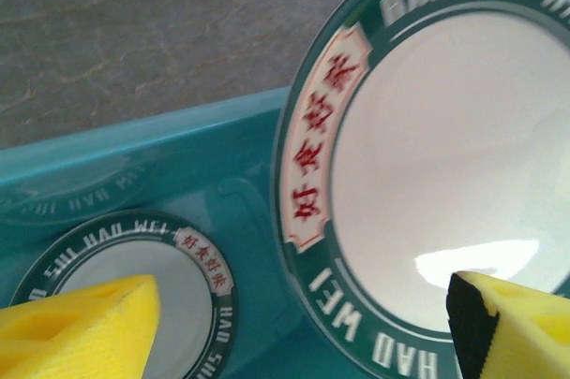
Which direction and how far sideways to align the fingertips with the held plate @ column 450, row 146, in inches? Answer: 2.5 in right
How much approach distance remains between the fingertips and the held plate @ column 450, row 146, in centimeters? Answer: roughly 7.4 cm
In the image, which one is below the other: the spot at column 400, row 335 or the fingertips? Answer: the spot at column 400, row 335
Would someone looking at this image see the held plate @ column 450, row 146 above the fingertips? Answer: yes
